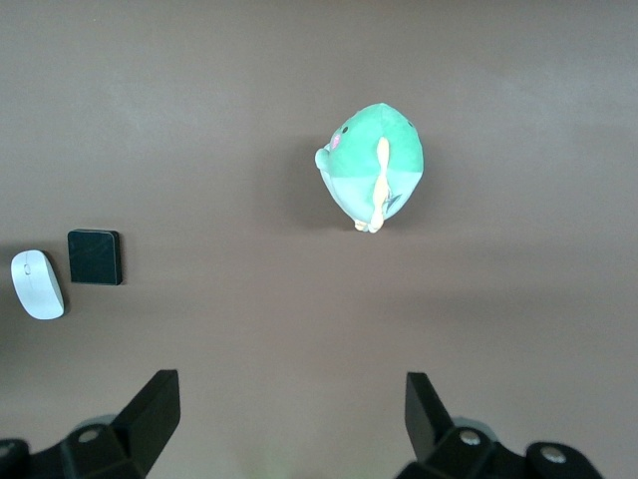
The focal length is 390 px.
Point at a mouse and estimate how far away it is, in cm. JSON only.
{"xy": [37, 283], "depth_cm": 58.1}
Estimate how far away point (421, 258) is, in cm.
59.1
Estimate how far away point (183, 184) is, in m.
0.573
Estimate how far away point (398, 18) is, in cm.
52.6
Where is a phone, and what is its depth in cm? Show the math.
Pixel: (95, 257)
Endpoints: (95, 230), (95, 283)
Apparent size = 283 - 230 = 53 px
Actual size ≈ 8.4 cm
Depth = focal length · actual size / apparent size = 390 · 8.4 / 53 = 61.8 cm
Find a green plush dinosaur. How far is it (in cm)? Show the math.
Pixel: (372, 168)
Endpoints: (337, 130), (407, 200)
Apparent size = √((407 - 337)² + (200 - 130)²) = 99 px
Actual size ≈ 10.6 cm
Depth = focal length · actual size / apparent size = 390 · 10.6 / 99 = 41.8 cm
